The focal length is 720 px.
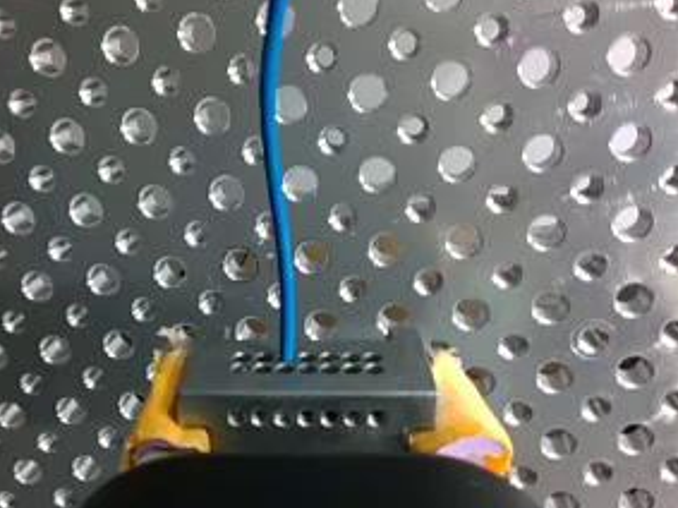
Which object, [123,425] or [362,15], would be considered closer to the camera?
[362,15]

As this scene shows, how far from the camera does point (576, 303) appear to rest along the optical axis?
0.191 meters

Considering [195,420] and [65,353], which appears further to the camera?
[65,353]

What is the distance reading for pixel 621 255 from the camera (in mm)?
187

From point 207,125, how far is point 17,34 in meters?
0.053

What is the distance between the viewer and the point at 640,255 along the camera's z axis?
0.187 metres

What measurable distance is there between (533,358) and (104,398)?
0.124m

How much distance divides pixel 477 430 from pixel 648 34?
0.112 metres

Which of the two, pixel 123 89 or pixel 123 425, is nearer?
pixel 123 89

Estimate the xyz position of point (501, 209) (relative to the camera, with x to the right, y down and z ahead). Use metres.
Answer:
(0.041, -0.011, 0.186)

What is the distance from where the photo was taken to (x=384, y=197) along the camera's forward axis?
187mm

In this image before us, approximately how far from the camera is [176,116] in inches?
7.31

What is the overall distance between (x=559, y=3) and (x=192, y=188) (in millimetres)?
99

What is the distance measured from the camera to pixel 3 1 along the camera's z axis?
0.181 metres

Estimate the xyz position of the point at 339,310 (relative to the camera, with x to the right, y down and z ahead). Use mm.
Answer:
(0, 15, 197)

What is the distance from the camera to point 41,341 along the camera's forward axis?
0.681 ft

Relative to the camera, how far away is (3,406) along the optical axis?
0.707 feet

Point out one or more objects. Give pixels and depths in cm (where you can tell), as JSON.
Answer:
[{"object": "grey connector block", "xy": [307, 377], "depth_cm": 11.4}, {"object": "thin blue cable", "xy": [281, 214]}]
